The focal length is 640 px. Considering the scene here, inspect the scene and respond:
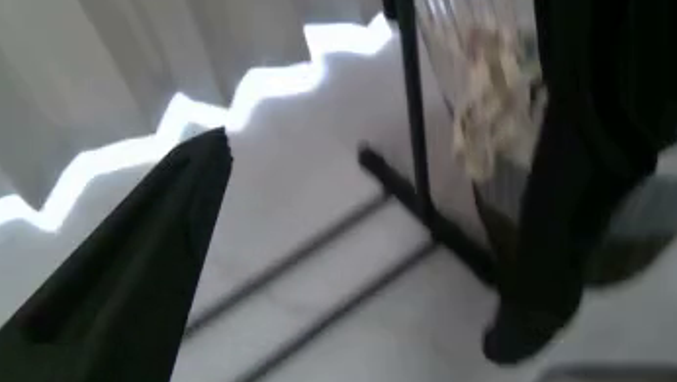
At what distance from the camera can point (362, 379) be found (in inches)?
39.59

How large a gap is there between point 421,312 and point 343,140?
0.433m

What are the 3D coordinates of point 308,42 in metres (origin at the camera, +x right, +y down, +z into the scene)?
(-0.067, -0.352, 1.514)

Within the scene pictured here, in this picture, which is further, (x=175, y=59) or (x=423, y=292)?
(x=175, y=59)

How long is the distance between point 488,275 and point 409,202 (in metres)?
0.212

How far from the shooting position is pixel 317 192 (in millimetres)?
1258

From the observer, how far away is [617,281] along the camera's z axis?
1002 millimetres

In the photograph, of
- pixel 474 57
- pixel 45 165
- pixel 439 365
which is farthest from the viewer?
pixel 45 165

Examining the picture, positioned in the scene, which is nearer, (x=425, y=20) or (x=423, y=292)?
(x=425, y=20)

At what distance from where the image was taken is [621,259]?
0.939 metres

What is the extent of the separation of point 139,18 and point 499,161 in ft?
2.671

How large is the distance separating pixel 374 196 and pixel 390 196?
0.030 metres

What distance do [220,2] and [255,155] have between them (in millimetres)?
324

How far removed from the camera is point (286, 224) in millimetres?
1219

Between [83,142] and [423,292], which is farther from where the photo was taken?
[83,142]

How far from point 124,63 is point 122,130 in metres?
0.152

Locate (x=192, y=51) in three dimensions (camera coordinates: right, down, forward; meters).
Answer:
(-0.302, -0.294, 1.380)

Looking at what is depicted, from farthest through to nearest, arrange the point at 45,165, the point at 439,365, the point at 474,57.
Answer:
the point at 45,165 > the point at 439,365 > the point at 474,57

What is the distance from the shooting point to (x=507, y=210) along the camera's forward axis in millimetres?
928

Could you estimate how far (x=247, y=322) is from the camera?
1.101m

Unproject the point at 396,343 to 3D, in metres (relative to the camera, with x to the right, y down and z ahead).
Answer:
(0.096, 0.245, 1.033)

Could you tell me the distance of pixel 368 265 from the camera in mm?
1133

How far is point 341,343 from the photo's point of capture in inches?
41.31
